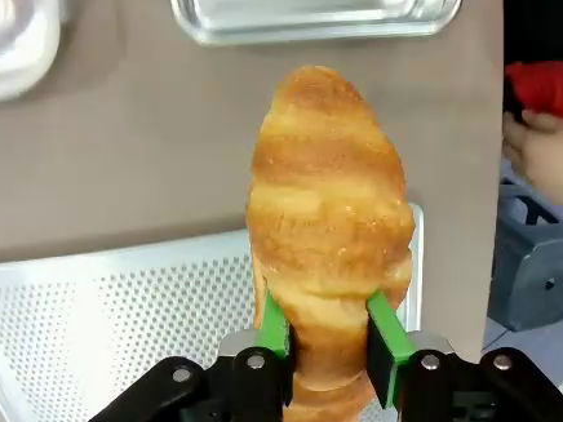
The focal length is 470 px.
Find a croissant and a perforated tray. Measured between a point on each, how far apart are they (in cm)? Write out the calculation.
Croissant: at (329, 216), depth ≈ 12.1 cm
Perforated tray: at (62, 331), depth ≈ 32.7 cm
Offset across the image ≈ 24.9 cm
Depth offset = 32.7 − 12.1 = 20.6 cm
Straight-line distance = √(offset across the image² + depth offset²) = √(24.9² + 20.6²) = 32.3 cm
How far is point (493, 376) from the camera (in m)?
0.094
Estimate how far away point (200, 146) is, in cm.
32.3
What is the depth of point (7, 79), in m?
0.222
